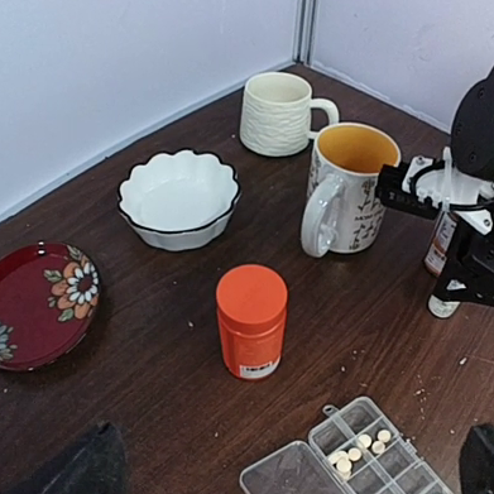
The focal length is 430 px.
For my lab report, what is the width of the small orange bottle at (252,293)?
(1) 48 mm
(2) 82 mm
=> (1) 48 mm
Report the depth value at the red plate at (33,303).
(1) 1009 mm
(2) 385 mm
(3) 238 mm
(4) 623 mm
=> (2) 385 mm
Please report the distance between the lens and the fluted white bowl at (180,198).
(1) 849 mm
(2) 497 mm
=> (2) 497 mm
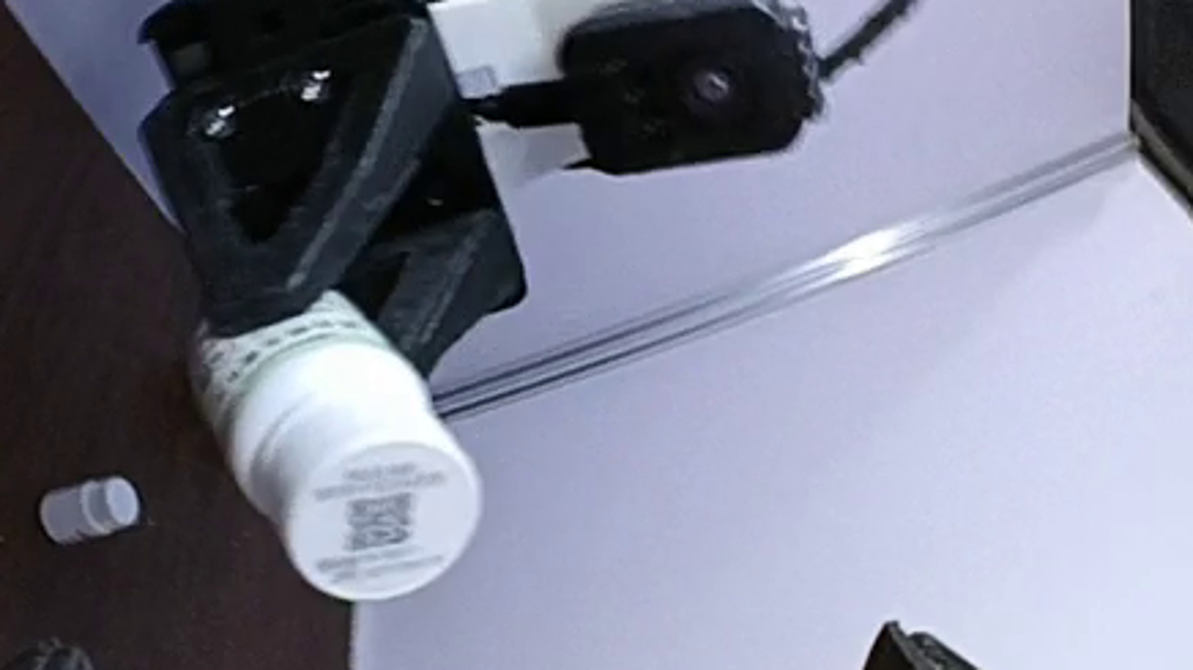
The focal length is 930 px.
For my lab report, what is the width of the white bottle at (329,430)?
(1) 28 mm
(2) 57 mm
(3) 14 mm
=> (1) 28 mm
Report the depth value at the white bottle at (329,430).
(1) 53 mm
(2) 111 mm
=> (2) 111 mm
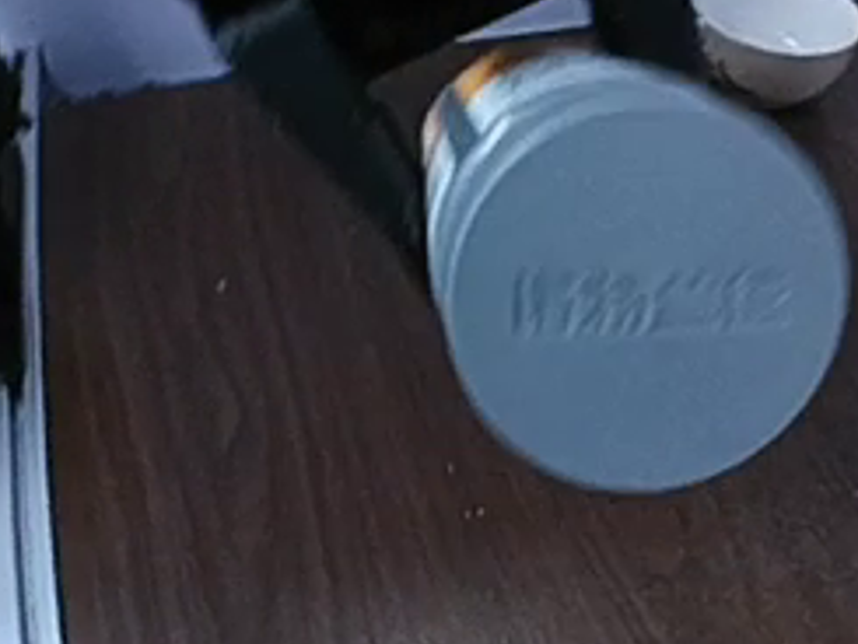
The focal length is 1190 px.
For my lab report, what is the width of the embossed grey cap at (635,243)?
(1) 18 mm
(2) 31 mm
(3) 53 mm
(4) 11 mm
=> (3) 53 mm
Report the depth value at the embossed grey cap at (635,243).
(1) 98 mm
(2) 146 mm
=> (2) 146 mm
